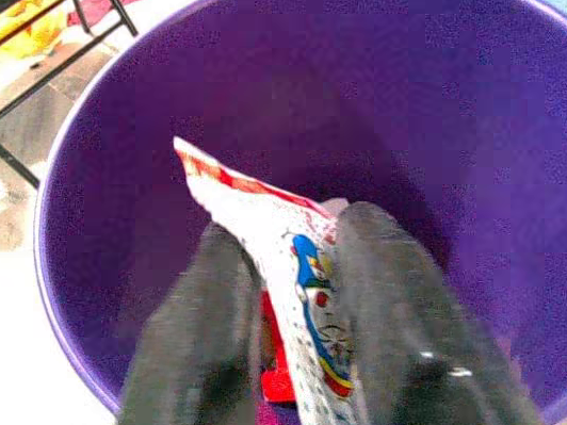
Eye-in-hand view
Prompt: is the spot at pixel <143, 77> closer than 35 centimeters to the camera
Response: Yep

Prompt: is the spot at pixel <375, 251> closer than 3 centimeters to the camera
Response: Nope

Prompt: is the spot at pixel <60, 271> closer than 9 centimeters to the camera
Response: Nope

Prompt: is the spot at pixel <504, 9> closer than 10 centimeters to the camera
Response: Nope

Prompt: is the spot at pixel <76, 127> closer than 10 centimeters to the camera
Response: Nope

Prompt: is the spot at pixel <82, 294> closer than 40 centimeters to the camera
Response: Yep

